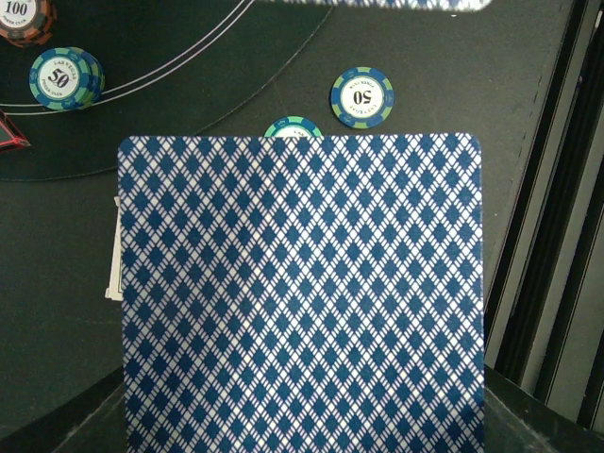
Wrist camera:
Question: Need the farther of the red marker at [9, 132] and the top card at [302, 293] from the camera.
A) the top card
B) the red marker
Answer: B

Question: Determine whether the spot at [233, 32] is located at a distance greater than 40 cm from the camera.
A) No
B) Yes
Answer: A

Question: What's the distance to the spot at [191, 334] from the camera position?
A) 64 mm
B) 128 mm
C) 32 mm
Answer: A

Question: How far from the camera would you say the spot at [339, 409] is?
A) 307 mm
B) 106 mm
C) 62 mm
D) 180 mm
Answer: C

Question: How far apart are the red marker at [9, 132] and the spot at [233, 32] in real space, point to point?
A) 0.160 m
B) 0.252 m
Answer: A

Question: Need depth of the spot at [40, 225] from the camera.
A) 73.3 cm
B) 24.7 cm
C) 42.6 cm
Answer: B

